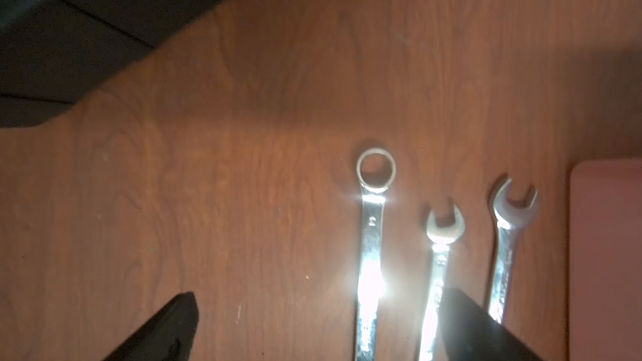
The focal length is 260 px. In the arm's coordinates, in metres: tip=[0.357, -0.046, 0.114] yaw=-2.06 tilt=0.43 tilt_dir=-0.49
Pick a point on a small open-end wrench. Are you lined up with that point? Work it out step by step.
Small open-end wrench: pixel (439, 258)
Where the gripper would land: (322, 209)
Error right in the picture ≈ 0.090 m
Error up in the picture ≈ -0.036 m
Picture right, in the arm's axes = (cos(yaw), sin(yaw)) = (cos(-2.06), sin(-2.06)) = (-0.470, -0.883)
Picture up, in the arm's axes = (-sin(yaw), cos(yaw)) = (0.883, -0.470)
Move = error right × picture right + error up × picture up = 0.090 × (-0.470, -0.883) + (-0.036) × (0.883, -0.470) = (-0.074, -0.063) m
Target = tip + move = (0.357, -0.046) + (-0.074, -0.063) = (0.283, -0.109) m
Length of the move = √((-0.074)² + (-0.063)²) = 0.097 m
Lined up (within 0.02 m)? 0.097 ≥ 0.02, so no
